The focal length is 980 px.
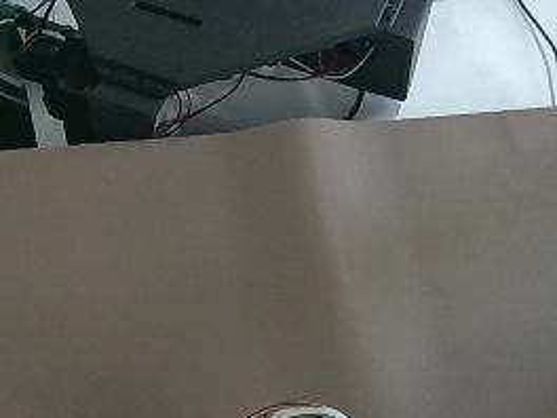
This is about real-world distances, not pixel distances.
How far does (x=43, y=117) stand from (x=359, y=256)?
0.280m

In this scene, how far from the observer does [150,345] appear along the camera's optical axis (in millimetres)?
599

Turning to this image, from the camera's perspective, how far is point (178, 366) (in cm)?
59.3

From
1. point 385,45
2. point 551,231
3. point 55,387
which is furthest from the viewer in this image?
point 385,45

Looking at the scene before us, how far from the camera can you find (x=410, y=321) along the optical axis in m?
0.622

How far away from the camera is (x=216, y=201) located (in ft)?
2.136

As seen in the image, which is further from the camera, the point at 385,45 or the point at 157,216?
the point at 385,45

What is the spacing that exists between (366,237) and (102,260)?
0.172 meters

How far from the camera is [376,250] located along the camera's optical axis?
2.114 ft

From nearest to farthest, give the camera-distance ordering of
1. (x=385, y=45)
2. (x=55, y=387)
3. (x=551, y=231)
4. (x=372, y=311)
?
(x=55, y=387)
(x=372, y=311)
(x=551, y=231)
(x=385, y=45)

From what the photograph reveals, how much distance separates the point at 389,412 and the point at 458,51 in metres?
0.393

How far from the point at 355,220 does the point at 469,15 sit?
1.061 ft

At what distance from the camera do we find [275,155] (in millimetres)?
672

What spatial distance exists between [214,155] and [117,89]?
0.080 meters

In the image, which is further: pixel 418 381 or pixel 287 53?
pixel 287 53

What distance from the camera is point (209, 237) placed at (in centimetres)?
63.8

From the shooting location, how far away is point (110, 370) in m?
0.589

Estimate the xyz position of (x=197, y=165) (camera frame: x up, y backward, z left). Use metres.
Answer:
(0.029, -0.663, 0.055)

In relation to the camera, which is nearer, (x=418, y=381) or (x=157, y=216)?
(x=418, y=381)

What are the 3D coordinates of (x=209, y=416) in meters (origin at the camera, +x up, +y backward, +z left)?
(-0.123, -0.580, 0.041)

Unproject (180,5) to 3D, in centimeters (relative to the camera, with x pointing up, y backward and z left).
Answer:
(14.6, -70.0, 7.0)

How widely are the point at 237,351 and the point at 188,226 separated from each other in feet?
0.300

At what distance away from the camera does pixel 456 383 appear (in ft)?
1.982
